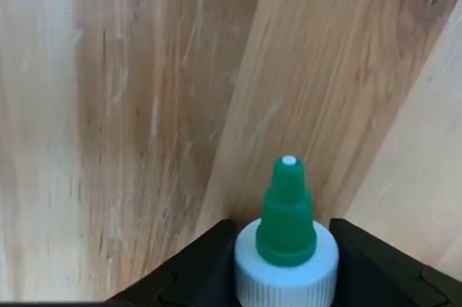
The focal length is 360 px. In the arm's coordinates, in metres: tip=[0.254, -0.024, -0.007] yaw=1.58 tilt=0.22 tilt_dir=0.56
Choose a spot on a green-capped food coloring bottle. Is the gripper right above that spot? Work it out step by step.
Green-capped food coloring bottle: pixel (285, 262)
Where the gripper would land: (285, 237)
Error right in the image ≈ -0.004 m
Error up in the image ≈ 0.009 m (as if seen from straight overhead; perspective puts the point's pixel below the landing spot)
Image right, in the arm's axes = (cos(yaw), sin(yaw)) = (cos(1.58), sin(1.58)) = (-0.009, 1.000)
Image up, in the arm's axes = (-sin(yaw), cos(yaw)) = (-1.000, -0.009)
Move = error right × image right + error up × image up = -0.004 × (-0.009, 1.000) + 0.009 × (-1.000, -0.009) = (-0.009, -0.004) m
Goal = tip + move = (0.254, -0.024) + (-0.009, -0.004) = (0.245, -0.028) m
Length of the move = √((-0.009)² + (-0.004)²) = 0.010 m
Lined up (within 0.02 m)? 0.010 < 0.02, so yes
